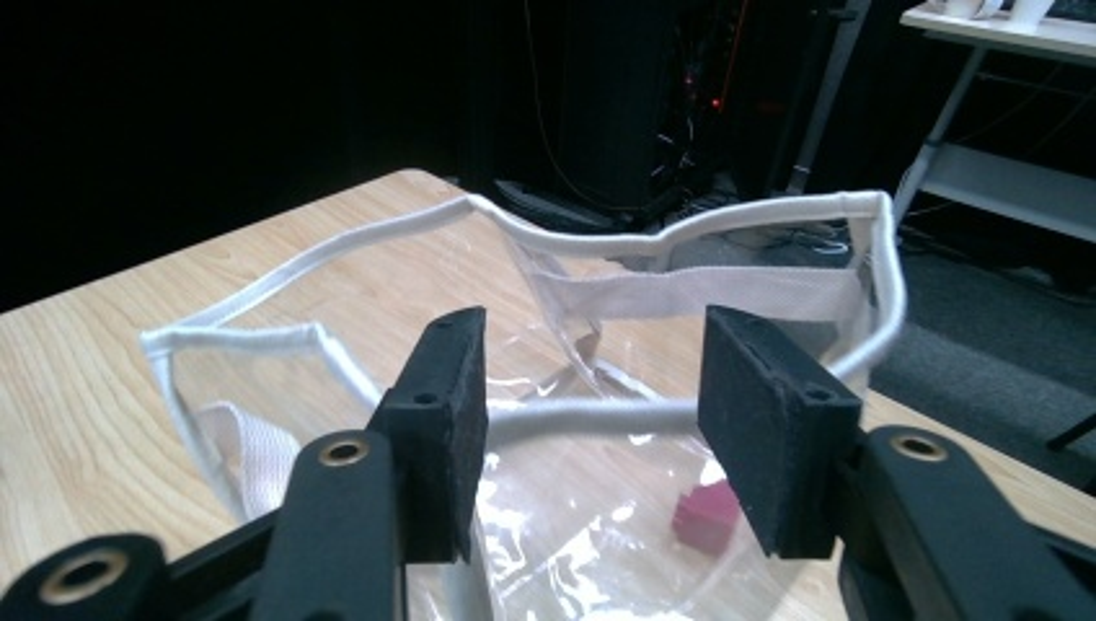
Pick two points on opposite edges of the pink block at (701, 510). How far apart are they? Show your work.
Physical size ≈ 3.3 cm
Opposite edges: (677, 500), (736, 526)
Size in the image = √((736 - 677)² + (526 - 500)²) = 64 px
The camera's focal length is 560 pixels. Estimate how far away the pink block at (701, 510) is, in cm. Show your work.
Distance from the camera = focal length × physical size / size in the image = 560 × 3.3 / 64 = 28.9 cm
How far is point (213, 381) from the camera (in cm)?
22.5
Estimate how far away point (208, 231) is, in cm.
129.2
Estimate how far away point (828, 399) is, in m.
0.071
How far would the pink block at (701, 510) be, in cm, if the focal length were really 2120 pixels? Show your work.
Distance from the camera = focal length × physical size / size in the image = 2120 × 3.3 / 64 = 109.3 cm
